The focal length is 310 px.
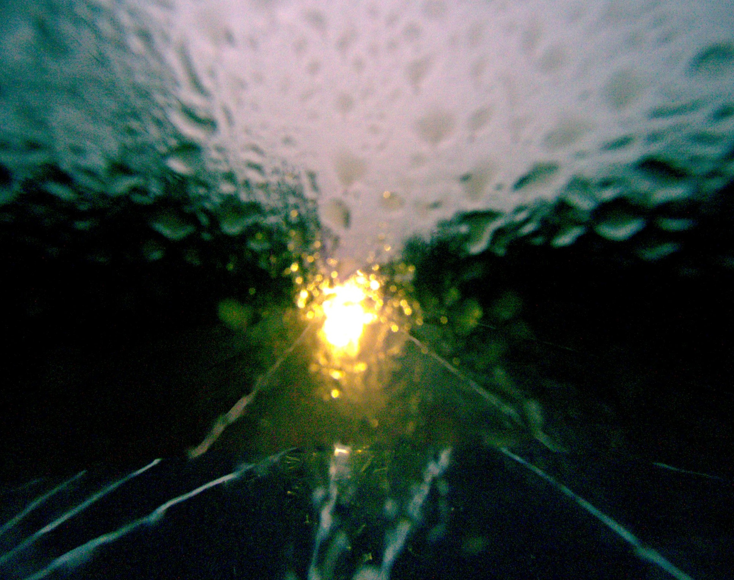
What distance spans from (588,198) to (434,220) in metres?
17.8

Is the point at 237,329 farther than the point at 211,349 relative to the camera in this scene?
Yes

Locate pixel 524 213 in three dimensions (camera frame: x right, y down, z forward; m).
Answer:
(14.10, -6.92, 29.45)

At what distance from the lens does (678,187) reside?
51.1ft

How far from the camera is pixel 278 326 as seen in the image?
544 inches

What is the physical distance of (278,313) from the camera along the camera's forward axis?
70.4ft

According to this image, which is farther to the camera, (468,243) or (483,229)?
(468,243)

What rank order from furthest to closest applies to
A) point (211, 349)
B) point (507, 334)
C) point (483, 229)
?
point (483, 229)
point (507, 334)
point (211, 349)

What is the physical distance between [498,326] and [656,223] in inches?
521

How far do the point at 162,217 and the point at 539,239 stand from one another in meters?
26.6

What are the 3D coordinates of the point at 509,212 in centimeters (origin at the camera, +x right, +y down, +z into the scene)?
(1418, -783, 3257)

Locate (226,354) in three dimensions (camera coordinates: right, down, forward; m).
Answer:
(-3.82, 1.73, 8.19)

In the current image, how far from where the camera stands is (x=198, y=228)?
18.0 m

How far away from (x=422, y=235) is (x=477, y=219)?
24117 mm

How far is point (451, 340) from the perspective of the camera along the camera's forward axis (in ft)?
31.4

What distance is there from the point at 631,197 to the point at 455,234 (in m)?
18.7

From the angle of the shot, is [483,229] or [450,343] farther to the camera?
[483,229]

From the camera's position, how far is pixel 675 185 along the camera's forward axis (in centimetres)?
1798

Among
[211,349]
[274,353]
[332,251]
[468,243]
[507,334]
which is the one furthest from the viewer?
[332,251]

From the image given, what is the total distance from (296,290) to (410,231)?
84.0 feet

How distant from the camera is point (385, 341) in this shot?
9.49 meters

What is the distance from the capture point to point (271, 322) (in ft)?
50.7

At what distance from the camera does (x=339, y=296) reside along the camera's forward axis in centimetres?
2683
